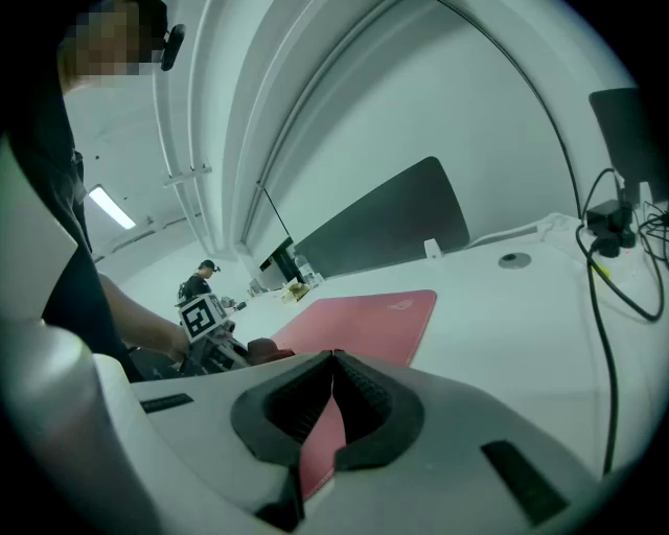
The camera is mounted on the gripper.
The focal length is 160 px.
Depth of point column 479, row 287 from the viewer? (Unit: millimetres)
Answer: 211 millimetres.
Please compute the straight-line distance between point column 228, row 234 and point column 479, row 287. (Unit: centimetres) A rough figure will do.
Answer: 291 centimetres.
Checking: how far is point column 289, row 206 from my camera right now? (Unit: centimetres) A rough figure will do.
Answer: 119 centimetres.
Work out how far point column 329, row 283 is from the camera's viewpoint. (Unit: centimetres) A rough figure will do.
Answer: 74 centimetres.
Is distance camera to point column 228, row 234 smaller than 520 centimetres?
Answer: Yes.
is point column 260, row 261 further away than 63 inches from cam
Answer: Yes.
